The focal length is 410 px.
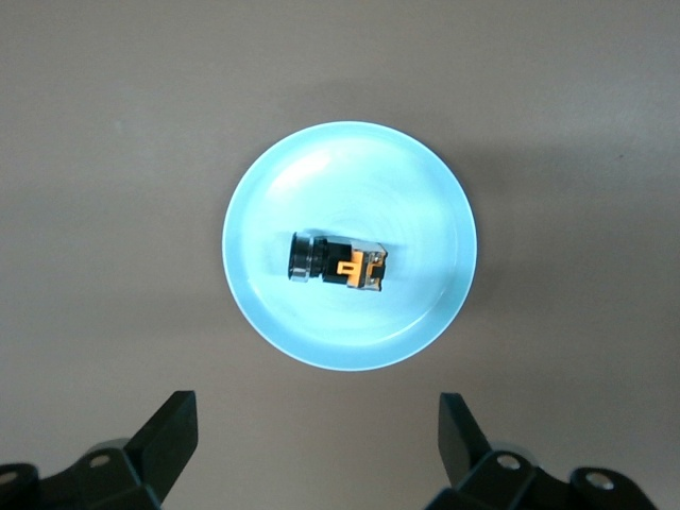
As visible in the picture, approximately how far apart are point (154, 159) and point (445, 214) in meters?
0.223

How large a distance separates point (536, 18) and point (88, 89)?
12.72 inches

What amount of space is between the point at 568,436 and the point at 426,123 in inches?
11.10

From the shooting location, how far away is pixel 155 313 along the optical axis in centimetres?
34.2

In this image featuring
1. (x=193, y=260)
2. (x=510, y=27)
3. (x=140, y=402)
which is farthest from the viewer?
(x=140, y=402)

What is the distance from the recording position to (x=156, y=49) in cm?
29.5

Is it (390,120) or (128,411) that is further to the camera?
(128,411)

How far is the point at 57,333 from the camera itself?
352 mm

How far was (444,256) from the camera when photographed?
30.7cm

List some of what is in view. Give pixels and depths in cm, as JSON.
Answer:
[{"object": "switch", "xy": [337, 264], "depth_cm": 28.2}]

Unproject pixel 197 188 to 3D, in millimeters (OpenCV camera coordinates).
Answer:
(-112, -55, 316)

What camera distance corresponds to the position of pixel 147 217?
1.061 ft

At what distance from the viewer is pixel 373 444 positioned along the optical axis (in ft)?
1.169

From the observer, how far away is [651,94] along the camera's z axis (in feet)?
0.920

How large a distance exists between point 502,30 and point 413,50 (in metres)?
0.060

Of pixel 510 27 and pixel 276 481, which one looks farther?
pixel 276 481

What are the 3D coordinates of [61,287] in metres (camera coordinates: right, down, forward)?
(-0.236, 0.023, 0.342)

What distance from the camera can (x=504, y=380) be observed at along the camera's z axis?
0.335 meters
